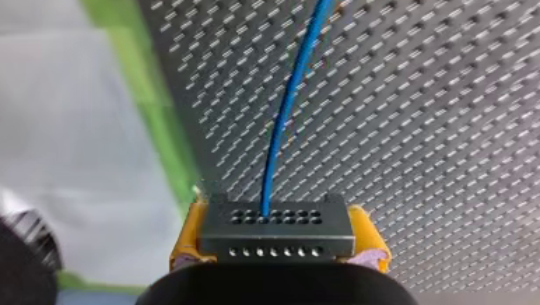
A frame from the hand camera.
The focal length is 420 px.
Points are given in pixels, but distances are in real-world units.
**Question:** I'd like to know the distance between the spot at [403, 225] and the spot at [214, 63].
**Answer:** around 28.0 cm

**Question:** Depth to the spot at [438, 213], please.
**Answer:** around 46.1 cm

**Question:** Need the closer of the spot at [14, 74] and the spot at [214, 63] to the camera.
**Answer:** the spot at [214, 63]

**Question:** Between the spot at [125, 94] and the spot at [63, 137], how much farther out is the latter?
**Answer:** around 7.3 cm

**Question:** I'd like the distance from the camera to the spot at [284, 143].
**Answer:** around 43.8 cm

**Question:** Depth reading at the spot at [403, 225]?
**Answer:** around 48.5 cm

**Question:** How far does the spot at [63, 137] sit from the spot at [284, 143]?
**Answer:** around 27.3 cm

